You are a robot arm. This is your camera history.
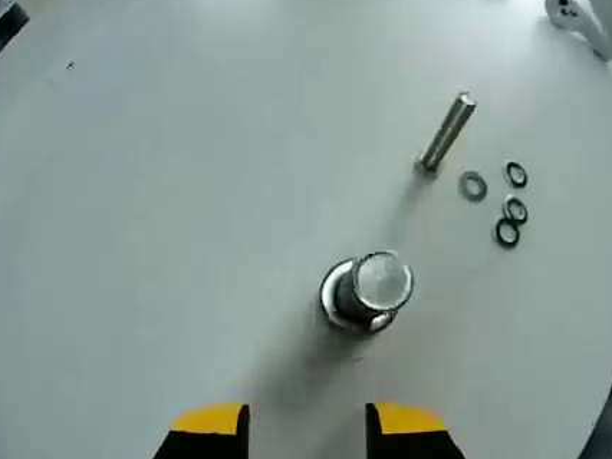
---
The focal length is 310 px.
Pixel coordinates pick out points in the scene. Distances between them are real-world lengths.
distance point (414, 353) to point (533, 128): 20 cm.
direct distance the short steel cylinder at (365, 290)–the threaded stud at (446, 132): 10 cm.
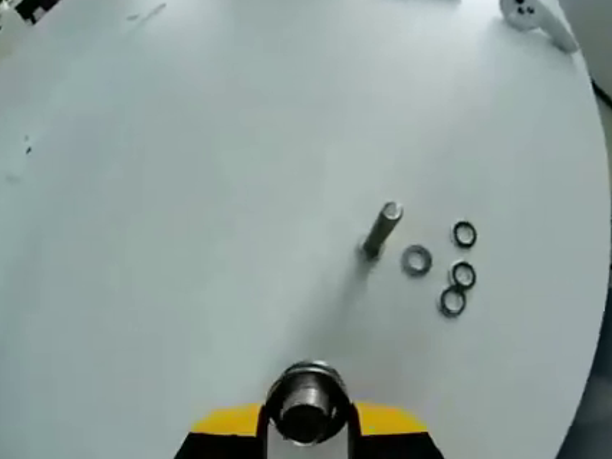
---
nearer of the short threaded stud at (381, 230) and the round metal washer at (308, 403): The round metal washer.
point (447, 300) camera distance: 17 cm.
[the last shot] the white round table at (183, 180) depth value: 21 cm.
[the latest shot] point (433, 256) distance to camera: 18 cm.
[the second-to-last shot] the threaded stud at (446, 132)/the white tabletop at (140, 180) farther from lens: The white tabletop.
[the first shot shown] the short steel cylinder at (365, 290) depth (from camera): 8 cm.
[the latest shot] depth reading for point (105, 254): 19 cm.
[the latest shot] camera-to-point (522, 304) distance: 17 cm.
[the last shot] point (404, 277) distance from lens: 18 cm.
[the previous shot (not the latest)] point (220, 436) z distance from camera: 7 cm.
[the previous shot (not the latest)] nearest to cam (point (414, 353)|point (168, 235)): Point (414, 353).
